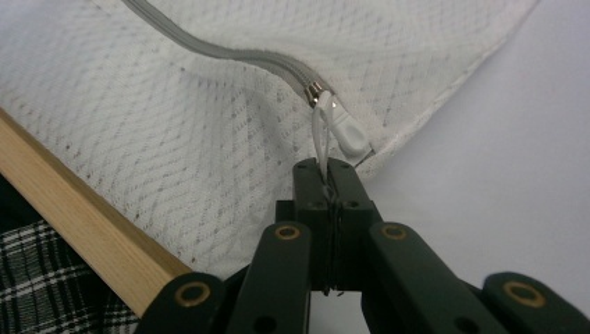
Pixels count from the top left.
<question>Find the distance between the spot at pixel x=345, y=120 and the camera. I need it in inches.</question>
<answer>The spot at pixel x=345, y=120 sits about 5.0 inches away.</answer>
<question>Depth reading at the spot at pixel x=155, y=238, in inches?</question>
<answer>Looks like 5.2 inches.</answer>
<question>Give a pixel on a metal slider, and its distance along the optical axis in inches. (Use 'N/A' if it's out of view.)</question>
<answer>x=315, y=89, 5.4 inches</answer>
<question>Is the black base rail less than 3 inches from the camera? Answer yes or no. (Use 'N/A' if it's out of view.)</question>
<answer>N/A</answer>
